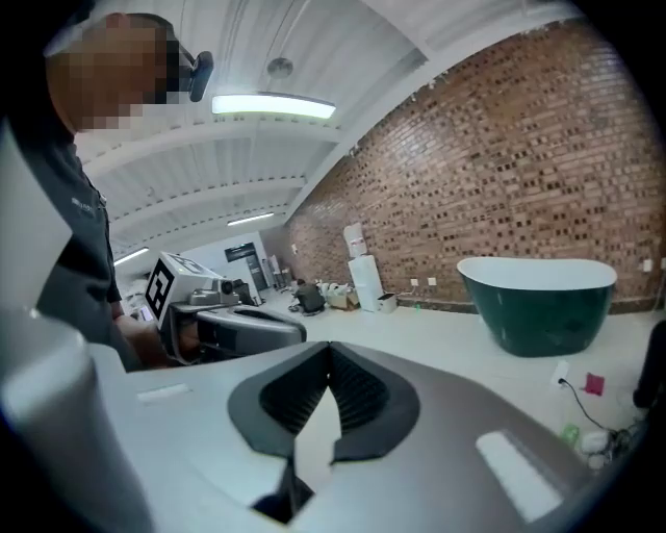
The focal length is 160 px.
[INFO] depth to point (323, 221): 3.28 metres
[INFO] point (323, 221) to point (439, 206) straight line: 2.29 metres
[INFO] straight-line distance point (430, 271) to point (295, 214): 3.70 metres
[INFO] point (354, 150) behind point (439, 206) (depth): 0.62 metres
